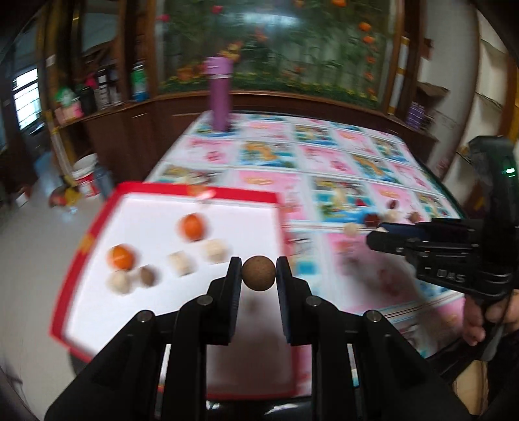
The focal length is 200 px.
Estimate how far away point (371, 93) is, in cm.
112.7
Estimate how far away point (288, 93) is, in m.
1.142
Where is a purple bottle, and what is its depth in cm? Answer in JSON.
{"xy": [219, 67], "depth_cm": 39.3}
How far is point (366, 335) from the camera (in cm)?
5.5
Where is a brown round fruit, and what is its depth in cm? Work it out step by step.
Pixel: (258, 271)
Endpoints: (258, 255), (258, 291)
Span in pixels = 291 - 255 = 36 px
Real span: about 2.0 cm
Depth = focal length * real span / span in pixels = 200 * 2.0 / 36 = 11.1 cm
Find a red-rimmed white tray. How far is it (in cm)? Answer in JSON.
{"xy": [141, 215], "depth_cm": 25.4}
